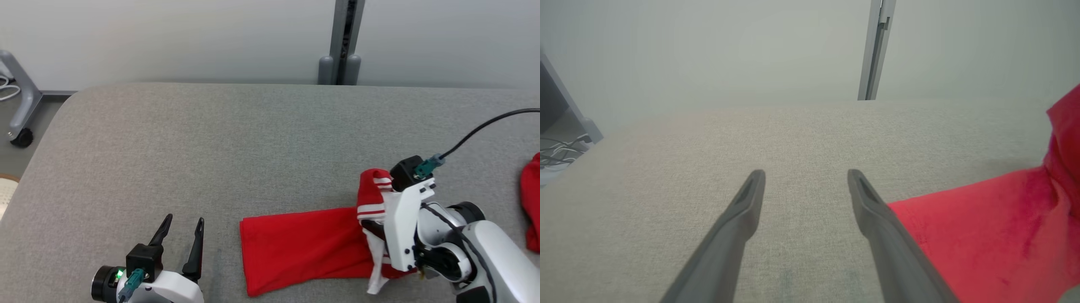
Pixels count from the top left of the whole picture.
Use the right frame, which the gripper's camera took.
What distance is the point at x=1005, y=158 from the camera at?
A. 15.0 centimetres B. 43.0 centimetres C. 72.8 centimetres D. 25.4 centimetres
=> D
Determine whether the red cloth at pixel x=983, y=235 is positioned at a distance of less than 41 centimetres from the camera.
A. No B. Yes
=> B
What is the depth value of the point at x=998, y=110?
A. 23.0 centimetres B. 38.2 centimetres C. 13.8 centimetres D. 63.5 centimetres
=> B
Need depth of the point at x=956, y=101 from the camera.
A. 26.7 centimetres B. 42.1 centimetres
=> B
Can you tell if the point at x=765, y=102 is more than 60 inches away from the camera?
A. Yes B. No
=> B
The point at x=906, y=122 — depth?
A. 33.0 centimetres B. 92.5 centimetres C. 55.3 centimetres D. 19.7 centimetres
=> A
